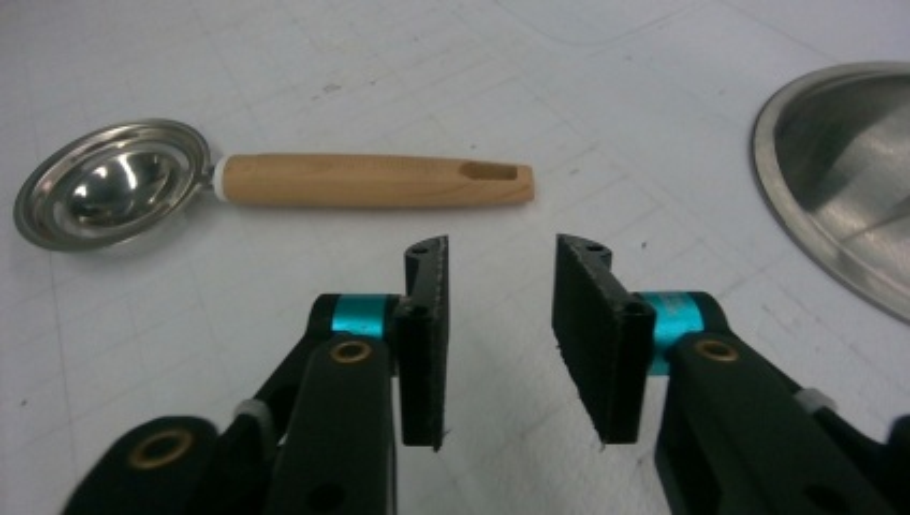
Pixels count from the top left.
Consider the scoop at pixel <127, 174>. Is the wooden handle at pixel <267, 179> to its right or its left in the image? right
Is the wooden handle at pixel <267, 179> narrow enough to fit between fingers that open to 2 inches? Write 1 for yes and 0 for no. 1
